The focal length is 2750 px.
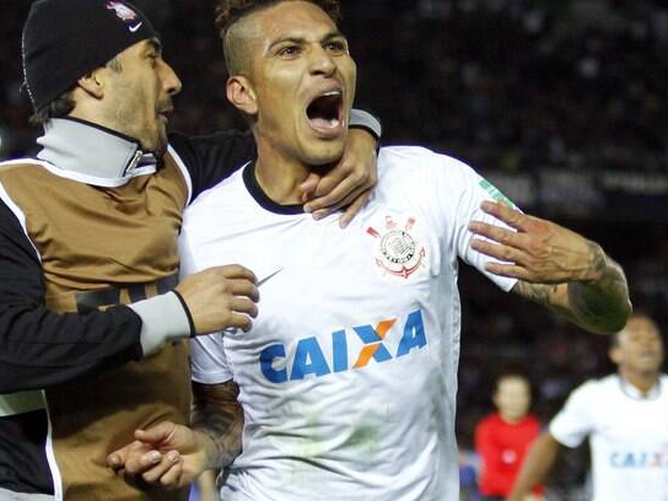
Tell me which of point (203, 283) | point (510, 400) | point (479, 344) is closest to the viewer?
point (203, 283)

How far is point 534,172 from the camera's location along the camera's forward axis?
41.0 meters

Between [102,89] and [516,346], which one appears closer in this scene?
[102,89]

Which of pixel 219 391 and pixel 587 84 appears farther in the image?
pixel 587 84

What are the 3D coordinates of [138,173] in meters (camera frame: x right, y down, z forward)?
(-0.52, -0.21, 7.36)

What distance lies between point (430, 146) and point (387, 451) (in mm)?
32976

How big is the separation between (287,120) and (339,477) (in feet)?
3.37

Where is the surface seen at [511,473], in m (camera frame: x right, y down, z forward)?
(1.31, 1.64, 20.29)

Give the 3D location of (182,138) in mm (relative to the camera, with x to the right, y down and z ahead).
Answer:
(-449, -333, 8146)

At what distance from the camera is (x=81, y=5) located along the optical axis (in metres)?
7.25

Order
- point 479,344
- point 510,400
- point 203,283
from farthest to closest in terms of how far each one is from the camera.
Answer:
point 479,344 → point 510,400 → point 203,283

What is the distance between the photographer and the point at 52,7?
727 cm

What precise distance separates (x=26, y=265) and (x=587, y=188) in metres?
35.7

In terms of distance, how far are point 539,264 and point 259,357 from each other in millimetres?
1122

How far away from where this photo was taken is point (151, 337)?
20.9 feet

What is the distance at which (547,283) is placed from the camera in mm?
6401

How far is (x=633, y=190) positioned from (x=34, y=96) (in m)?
36.1

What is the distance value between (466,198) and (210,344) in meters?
0.81

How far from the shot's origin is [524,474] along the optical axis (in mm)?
15350

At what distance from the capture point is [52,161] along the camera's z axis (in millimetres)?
7098

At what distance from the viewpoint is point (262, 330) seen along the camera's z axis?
709cm

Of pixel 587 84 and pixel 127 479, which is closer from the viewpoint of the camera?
pixel 127 479

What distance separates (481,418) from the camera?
34729 mm
